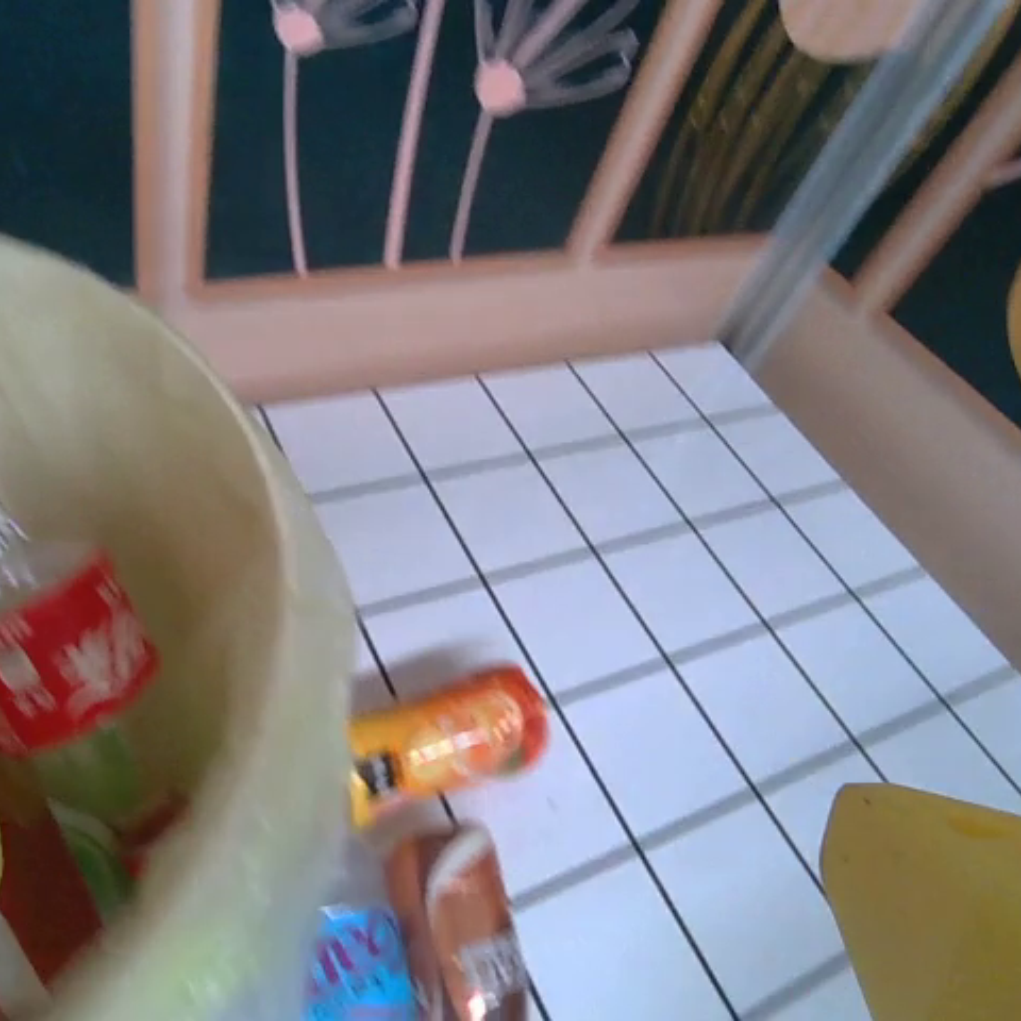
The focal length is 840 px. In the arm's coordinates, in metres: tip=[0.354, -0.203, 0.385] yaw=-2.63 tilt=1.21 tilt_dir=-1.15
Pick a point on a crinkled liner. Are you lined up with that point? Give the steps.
Crinkled liner: at (96, 403)
Where the gripper would land if it went straight down: below the picture
Error right in the picture ≈ -0.077 m
Error up in the picture ≈ 0.168 m
Picture right, in the arm's axes = (cos(yaw), sin(yaw)) = (cos(-2.63), sin(-2.63)) = (-0.872, -0.490)
Picture up, in the arm's axes = (-sin(yaw), cos(yaw)) = (0.490, -0.872)
Move = error right × picture right + error up × picture up = -0.077 × (-0.872, -0.490) + 0.168 × (0.490, -0.872) = (0.149, -0.109) m
Goal = tip + move = (0.354, -0.203) + (0.149, -0.109) = (0.503, -0.312) m
Length of the move = √(0.149² + (-0.109)²) = 0.185 m
Lined up (within 0.02 m)? 0.185 ≥ 0.02, so no
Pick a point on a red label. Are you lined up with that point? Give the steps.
Red label: at (58, 664)
Where the gripper would land if it went straight down: below the picture
Error right in the picture ≈ -0.074 m
Error up in the picture ≈ 0.100 m
Picture right, in the arm's axes = (cos(yaw), sin(yaw)) = (cos(-2.63), sin(-2.63)) = (-0.872, -0.490)
Picture up, in the arm's axes = (-sin(yaw), cos(yaw)) = (0.490, -0.872)
Move = error right × picture right + error up × picture up = -0.074 × (-0.872, -0.490) + 0.100 × (0.490, -0.872) = (0.114, -0.051) m
Goal = tip + move = (0.354, -0.203) + (0.114, -0.051) = (0.468, -0.254) m
Length of the move = √(0.114² + (-0.051)²) = 0.125 m
Lined up (within 0.02 m)? 0.125 ≥ 0.02, so no
